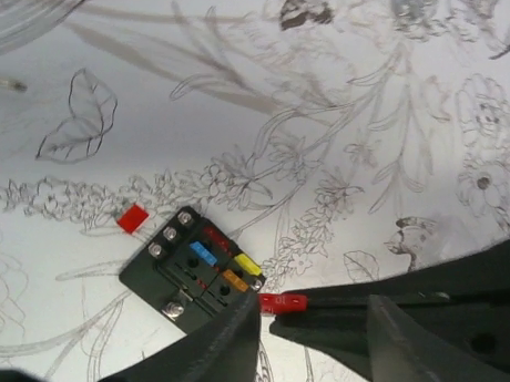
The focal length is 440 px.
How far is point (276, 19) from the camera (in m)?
0.363
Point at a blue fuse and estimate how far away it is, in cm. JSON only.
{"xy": [197, 248], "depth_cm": 28.9}
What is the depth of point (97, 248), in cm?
28.2
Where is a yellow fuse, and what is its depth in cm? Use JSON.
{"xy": [242, 259], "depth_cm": 30.7}
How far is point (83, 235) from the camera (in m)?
0.279
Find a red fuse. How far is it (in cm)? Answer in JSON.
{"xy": [131, 218], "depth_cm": 29.3}
